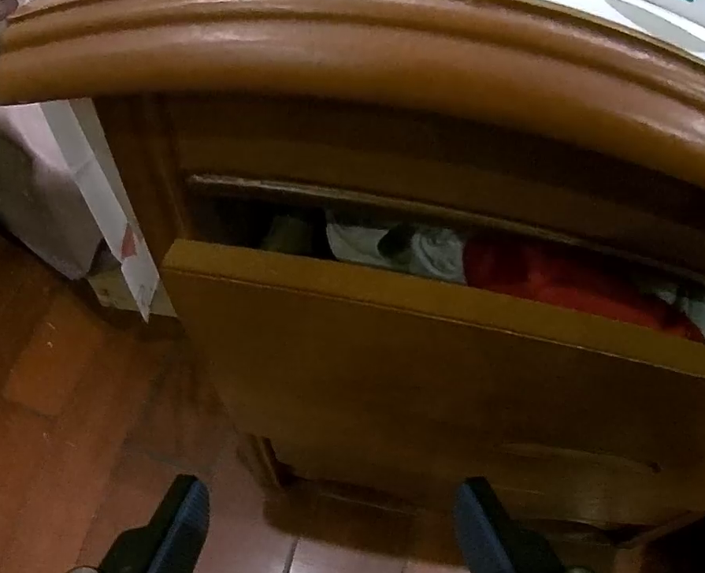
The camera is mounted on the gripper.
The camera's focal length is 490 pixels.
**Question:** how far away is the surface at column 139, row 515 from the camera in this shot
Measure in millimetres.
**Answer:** about 452 millimetres

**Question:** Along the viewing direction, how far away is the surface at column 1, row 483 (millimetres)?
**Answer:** about 455 millimetres

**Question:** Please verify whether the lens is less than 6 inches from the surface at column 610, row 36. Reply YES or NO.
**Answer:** YES

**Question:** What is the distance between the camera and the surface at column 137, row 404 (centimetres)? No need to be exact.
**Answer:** about 54 centimetres

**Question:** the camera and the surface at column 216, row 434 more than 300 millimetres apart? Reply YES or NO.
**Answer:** YES

